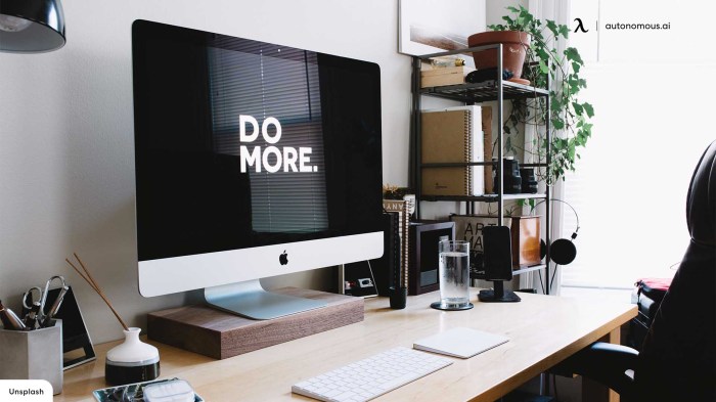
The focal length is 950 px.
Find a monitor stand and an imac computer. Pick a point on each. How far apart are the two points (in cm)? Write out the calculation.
Monitor stand: at (257, 301), depth ≈ 172.2 cm
Imac computer: at (251, 166), depth ≈ 165.9 cm
Gap in the image plane ≈ 24.3 cm
Depth gap = 172.2 - 165.9 = 6.3 cm
Total distance = √(gap in the image plane² + depth gap²) = √(24.3² + 6.3²) = 25.1 cm
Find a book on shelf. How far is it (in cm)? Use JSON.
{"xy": [452, 148], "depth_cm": 235.2}
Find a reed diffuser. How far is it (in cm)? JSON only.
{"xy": [129, 350], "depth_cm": 142.5}
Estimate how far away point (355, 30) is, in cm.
216.6
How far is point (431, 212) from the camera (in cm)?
250.1
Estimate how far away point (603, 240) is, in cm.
270.9
